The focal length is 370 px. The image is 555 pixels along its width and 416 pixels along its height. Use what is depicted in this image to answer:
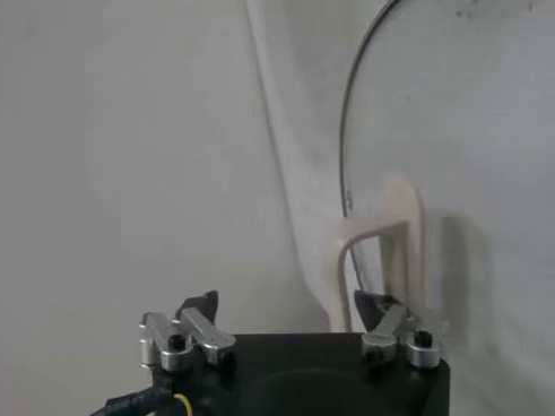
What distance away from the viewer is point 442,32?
0.172 m

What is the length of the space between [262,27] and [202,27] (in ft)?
0.417

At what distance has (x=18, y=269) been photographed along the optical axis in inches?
21.60

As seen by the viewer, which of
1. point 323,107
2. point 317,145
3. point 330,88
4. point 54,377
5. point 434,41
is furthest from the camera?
point 54,377

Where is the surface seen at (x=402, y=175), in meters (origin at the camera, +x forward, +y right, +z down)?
(0.241, 0.081, -0.021)

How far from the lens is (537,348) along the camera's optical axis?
0.163 metres

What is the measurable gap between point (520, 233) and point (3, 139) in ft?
2.067

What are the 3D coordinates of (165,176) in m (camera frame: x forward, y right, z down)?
(0.575, -0.175, -0.048)

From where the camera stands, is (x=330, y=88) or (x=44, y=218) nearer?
(x=330, y=88)

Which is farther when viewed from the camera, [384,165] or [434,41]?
[384,165]

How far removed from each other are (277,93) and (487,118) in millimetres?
365

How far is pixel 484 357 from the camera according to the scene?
0.202 m

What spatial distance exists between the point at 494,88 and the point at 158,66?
510mm

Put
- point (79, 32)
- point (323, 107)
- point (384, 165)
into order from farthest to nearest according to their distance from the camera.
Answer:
point (79, 32) → point (323, 107) → point (384, 165)

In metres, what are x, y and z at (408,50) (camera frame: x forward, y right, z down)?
(0.201, 0.070, -0.085)

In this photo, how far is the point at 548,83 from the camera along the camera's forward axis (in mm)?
129

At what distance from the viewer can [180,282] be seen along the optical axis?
23.59 inches

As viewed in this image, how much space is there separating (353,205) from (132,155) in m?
0.377

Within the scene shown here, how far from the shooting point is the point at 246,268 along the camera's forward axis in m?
0.619

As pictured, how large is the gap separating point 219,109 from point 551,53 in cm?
49.8

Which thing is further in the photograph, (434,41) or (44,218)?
(44,218)

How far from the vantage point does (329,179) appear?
1.231 feet

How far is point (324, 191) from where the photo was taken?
39.7cm
